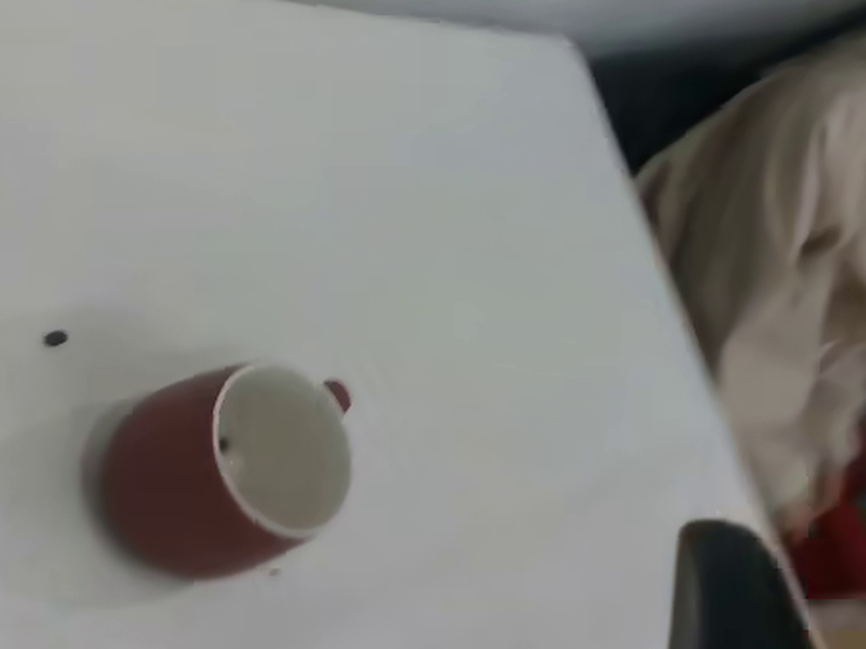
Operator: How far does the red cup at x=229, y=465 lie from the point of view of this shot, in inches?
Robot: Around 19.8 inches.
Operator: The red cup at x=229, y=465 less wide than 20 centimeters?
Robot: Yes.
